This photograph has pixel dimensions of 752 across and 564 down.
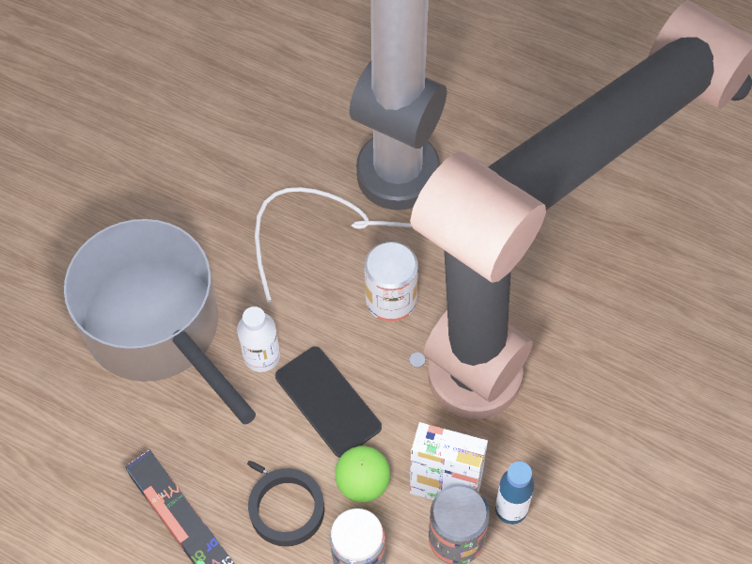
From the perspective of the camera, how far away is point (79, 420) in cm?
187.0

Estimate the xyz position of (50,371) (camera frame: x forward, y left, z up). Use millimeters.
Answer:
(1906, 460, -127)

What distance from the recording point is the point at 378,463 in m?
1.767

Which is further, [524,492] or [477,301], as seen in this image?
[524,492]

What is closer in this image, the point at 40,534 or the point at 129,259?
the point at 40,534

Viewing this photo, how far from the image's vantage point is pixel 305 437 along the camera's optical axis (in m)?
1.853

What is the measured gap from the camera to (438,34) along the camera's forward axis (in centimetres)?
217.8

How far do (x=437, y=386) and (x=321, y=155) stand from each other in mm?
438

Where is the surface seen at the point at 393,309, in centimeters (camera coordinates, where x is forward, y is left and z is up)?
(189.7, -2.4, -3.9)

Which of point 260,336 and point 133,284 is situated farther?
point 133,284

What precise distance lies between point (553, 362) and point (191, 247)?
0.534m

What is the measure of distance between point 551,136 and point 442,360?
40.1cm

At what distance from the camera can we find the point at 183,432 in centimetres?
185.9

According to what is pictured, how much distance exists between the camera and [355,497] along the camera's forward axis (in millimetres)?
1769

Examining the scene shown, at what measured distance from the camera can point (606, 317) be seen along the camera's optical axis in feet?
6.345

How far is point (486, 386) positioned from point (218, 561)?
412mm

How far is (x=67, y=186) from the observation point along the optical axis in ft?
6.729
